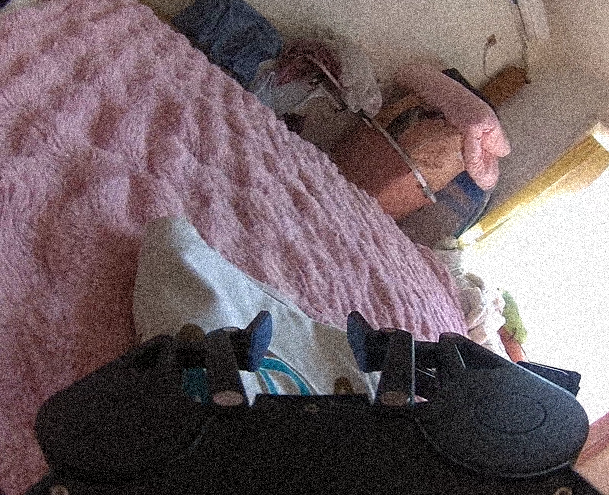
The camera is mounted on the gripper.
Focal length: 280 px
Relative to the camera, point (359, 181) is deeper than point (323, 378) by 1306 millimeters.
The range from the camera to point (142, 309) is 142 millimeters.
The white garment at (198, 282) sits 164 millimeters from the camera.
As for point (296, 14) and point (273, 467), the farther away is point (296, 14).
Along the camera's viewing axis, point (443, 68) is 1499 millimeters out.
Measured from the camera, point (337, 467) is 42 millimeters away.
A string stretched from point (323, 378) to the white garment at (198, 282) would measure 146 millimeters.
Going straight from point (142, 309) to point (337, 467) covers 144 millimeters.
